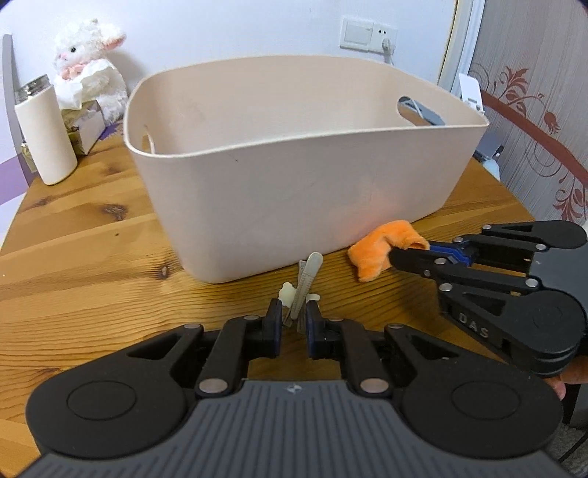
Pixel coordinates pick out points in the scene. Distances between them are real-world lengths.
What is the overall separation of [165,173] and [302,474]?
0.384 ft

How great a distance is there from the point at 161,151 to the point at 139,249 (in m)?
0.101

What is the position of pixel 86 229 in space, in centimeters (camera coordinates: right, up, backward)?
(-21.5, 1.0, -22.2)

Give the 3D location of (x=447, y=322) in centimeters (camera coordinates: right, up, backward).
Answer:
(11.9, -6.6, -18.7)

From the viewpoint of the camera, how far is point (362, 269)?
20.0 cm

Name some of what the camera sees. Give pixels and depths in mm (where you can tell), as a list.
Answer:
- white tumbler [46, 135]
- white plush lamb [92, 62]: 297 mm
- table [92, 257]: 201 mm
- beige hair clip [307, 279]
- wall socket [367, 35]: 541 mm
- tissue box [83, 128]: 295 mm

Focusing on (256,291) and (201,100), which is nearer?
(256,291)

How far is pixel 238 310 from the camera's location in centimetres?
18.6

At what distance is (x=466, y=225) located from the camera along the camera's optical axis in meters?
0.269

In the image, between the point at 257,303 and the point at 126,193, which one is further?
the point at 126,193

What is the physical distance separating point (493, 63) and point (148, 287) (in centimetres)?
97.7

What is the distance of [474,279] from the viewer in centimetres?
12.5

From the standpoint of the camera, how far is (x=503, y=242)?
5.65 inches

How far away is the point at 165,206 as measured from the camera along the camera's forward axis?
128mm

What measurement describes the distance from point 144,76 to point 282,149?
0.555 m

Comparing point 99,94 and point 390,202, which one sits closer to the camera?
point 390,202

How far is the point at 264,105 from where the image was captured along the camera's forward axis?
291 millimetres

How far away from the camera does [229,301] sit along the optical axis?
0.190 meters
